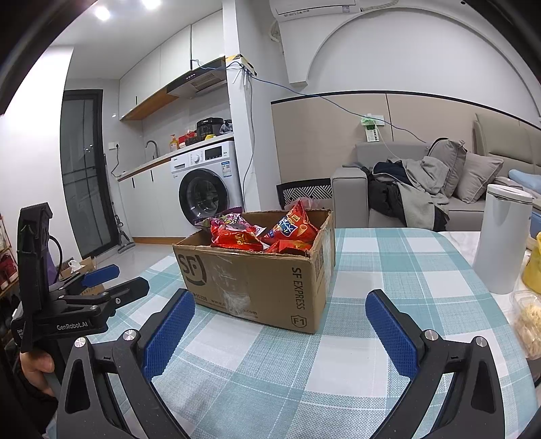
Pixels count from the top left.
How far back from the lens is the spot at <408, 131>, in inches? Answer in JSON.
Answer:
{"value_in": 60.9}
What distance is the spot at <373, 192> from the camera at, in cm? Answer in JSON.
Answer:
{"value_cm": 114.6}
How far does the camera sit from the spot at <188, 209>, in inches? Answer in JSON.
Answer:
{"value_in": 73.8}
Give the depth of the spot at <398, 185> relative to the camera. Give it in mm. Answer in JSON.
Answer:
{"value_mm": 1140}
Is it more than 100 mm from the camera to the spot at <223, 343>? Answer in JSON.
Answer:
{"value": true}
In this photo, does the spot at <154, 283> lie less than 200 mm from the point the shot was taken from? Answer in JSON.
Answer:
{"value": false}
